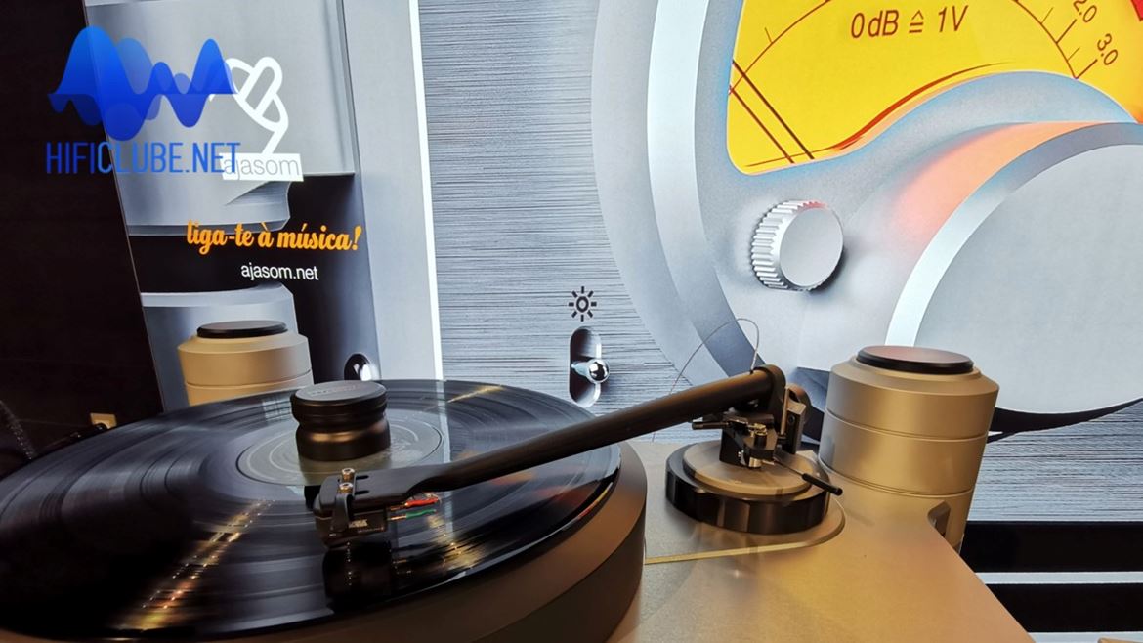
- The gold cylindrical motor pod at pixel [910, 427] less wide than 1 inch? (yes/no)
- no
